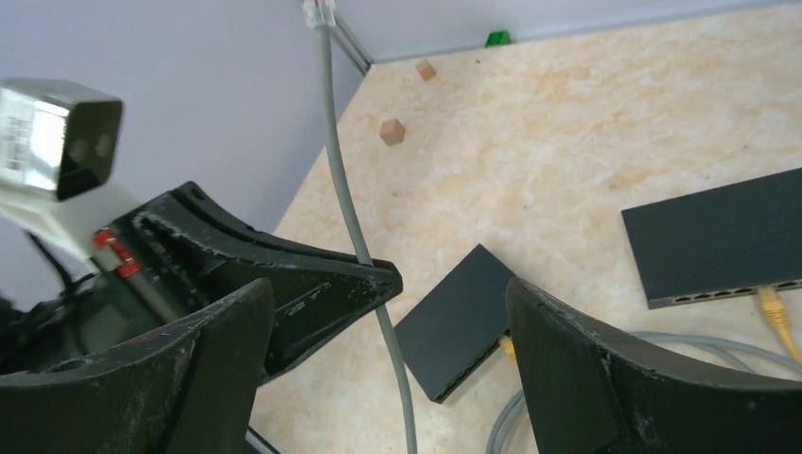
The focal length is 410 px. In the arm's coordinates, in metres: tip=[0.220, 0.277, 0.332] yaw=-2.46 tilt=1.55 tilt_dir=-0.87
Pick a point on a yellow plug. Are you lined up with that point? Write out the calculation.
Yellow plug: at (773, 306)
Spot straight below the gripper: (577, 442)
Gap right in the picture ≈ 0.177 m
Gap up in the picture ≈ 0.078 m
Picture right, in the arm's axes = (cos(yaw), sin(yaw)) = (cos(-2.46), sin(-2.46)) = (-0.777, -0.630)
Picture up, in the arm's axes = (-sin(yaw), cos(yaw)) = (0.630, -0.777)
Move = gap right × picture right + gap up × picture up = 0.177 × (-0.777, -0.630) + 0.078 × (0.630, -0.777) = (-0.088, -0.172) m
Target = tip + move = (0.220, 0.277) + (-0.088, -0.172) = (0.132, 0.105) m
Distance to move = √((-0.088)² + (-0.172)²) = 0.193 m
Lined up (within 0.02 m)? 0.193 ≥ 0.02, so no
